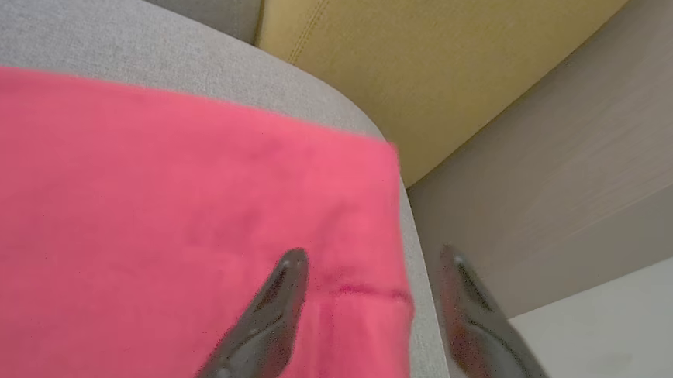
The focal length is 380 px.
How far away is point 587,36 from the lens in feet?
1.349

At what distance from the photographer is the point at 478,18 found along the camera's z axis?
0.382 metres

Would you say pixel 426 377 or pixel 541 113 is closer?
pixel 426 377

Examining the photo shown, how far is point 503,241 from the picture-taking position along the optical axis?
0.479 meters

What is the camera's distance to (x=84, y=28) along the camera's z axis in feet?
0.809

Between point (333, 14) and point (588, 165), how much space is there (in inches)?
12.45

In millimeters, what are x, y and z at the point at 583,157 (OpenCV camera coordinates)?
(278, -36, 412)

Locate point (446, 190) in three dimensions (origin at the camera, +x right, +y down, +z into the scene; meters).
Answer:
(0.165, 0.003, 0.565)

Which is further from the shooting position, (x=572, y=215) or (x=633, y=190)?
(x=572, y=215)

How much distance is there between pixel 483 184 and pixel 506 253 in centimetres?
10.0

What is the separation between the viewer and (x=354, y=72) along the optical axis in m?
0.427

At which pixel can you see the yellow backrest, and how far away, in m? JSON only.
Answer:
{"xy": [459, 20], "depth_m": 0.382}

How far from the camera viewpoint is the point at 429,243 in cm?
58.5

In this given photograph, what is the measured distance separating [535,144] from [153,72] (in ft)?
1.355

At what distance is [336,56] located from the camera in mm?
413

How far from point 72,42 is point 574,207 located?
1.538 ft

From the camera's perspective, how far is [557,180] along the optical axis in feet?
1.422

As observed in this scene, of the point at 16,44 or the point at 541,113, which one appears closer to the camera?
the point at 16,44
